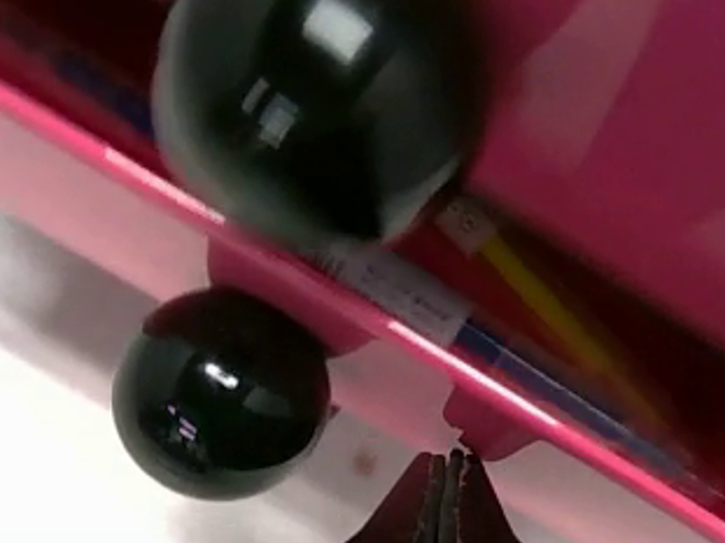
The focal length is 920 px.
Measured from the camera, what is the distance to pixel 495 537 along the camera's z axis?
0.10 meters

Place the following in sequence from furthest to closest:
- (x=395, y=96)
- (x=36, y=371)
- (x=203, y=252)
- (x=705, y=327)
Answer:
1. (x=36, y=371)
2. (x=203, y=252)
3. (x=705, y=327)
4. (x=395, y=96)

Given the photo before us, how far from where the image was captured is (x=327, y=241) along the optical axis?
0.289 ft

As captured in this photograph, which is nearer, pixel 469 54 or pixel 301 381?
pixel 469 54

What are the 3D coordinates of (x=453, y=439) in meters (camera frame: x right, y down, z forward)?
(0.015, 0.029, 0.153)

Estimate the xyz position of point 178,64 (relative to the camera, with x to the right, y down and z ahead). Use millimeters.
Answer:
(-16, -18, 85)

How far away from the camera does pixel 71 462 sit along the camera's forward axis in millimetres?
219

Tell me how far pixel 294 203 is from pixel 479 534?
46 mm

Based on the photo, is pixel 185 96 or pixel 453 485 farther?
pixel 453 485

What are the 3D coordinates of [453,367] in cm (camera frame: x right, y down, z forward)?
(1.3, 1.4, 12.9)

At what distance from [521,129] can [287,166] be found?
0.03 meters

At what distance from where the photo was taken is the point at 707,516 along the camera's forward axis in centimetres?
12.5

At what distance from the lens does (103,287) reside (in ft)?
0.77

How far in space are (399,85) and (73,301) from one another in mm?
170

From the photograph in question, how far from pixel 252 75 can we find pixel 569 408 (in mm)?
78

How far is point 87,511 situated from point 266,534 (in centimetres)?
4.1

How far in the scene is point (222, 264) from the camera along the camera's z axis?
14.0cm

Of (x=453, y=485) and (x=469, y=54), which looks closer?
(x=469, y=54)

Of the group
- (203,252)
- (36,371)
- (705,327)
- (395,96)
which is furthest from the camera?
(36,371)

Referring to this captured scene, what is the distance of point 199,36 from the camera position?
0.272 feet

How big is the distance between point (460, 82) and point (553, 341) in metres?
0.07

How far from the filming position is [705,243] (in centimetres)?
9.6

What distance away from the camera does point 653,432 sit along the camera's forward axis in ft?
0.46
